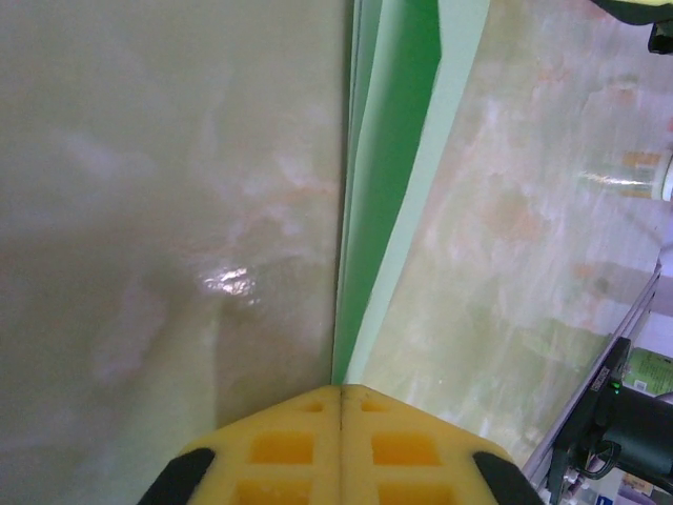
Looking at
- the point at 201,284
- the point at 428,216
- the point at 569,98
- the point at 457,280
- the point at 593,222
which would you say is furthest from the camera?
the point at 593,222

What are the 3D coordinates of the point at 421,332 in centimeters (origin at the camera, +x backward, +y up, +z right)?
(-11.8, -2.3, 2.4)

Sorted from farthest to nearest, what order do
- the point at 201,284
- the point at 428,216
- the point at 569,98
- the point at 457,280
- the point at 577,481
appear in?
1. the point at 577,481
2. the point at 569,98
3. the point at 457,280
4. the point at 428,216
5. the point at 201,284

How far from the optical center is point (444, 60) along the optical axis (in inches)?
3.36

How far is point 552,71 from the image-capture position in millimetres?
142

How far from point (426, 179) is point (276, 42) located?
0.151ft

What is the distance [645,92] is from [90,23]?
0.311 meters

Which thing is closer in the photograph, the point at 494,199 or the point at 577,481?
the point at 494,199

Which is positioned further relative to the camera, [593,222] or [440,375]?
[593,222]

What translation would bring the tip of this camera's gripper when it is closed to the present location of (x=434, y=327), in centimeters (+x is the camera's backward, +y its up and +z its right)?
(-2.9, 0.7, 2.8)

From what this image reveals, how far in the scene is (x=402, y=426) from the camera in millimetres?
72

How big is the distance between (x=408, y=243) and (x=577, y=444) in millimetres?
335

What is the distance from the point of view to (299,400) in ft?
0.268

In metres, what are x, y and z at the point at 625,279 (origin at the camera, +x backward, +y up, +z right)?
(-0.376, -0.025, 0.265)

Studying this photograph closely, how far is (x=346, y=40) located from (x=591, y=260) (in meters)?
0.243

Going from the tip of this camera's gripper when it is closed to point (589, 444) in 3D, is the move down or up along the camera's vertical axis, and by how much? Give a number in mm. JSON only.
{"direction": "down", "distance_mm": 137}

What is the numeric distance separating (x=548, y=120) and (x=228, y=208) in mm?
134

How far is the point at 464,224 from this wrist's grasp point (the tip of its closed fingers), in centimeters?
5.9

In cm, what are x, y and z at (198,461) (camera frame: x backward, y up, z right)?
(-6.1, -3.1, -2.1)

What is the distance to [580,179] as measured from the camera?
0.198m

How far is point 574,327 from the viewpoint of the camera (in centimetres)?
26.5

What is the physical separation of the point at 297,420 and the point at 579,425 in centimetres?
33.9

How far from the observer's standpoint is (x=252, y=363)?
0.075 metres

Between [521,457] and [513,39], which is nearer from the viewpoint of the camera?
[513,39]

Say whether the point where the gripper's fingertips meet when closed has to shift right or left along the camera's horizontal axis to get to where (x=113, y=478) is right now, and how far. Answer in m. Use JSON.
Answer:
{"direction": "left", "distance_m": 0.034}

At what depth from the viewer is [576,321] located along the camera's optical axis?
26.6cm

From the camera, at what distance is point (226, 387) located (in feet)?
0.237
